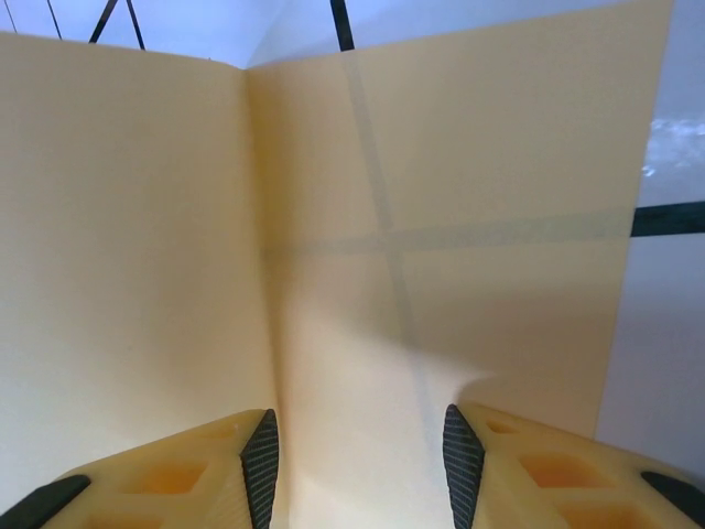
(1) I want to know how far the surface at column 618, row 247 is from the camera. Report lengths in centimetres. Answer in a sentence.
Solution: Seen from the camera, the surface at column 618, row 247 lies at a depth of 6.0 centimetres.
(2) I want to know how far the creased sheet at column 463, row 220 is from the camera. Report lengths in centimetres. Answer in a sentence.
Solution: From the lens, the creased sheet at column 463, row 220 is about 7.8 centimetres away.
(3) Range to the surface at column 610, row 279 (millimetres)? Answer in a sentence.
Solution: The surface at column 610, row 279 sits 62 millimetres from the camera.
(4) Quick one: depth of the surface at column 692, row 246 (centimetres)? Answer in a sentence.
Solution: The z-distance from the camera to the surface at column 692, row 246 is 5.4 centimetres.
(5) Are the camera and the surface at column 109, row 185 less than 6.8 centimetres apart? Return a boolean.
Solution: False
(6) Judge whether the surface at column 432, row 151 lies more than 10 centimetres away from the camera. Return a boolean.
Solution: False
